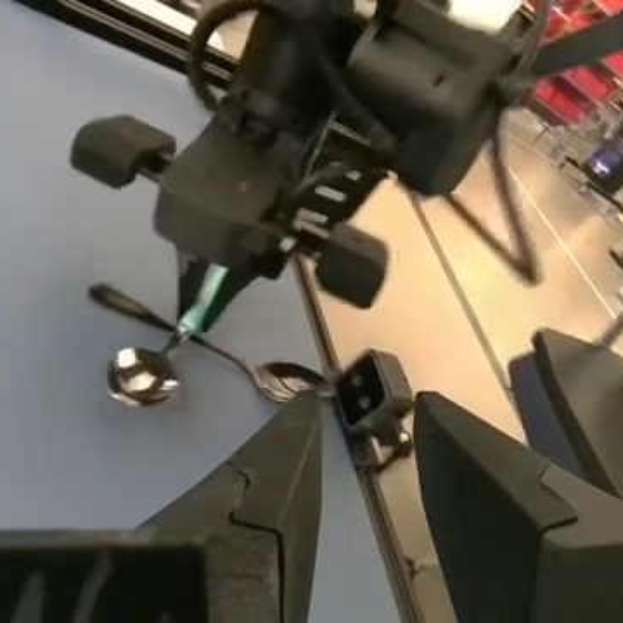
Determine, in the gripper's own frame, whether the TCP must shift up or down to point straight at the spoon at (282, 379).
Down
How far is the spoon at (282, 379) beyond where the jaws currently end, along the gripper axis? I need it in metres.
0.250 metres
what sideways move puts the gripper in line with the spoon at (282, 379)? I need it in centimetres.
Left by 3.6 centimetres
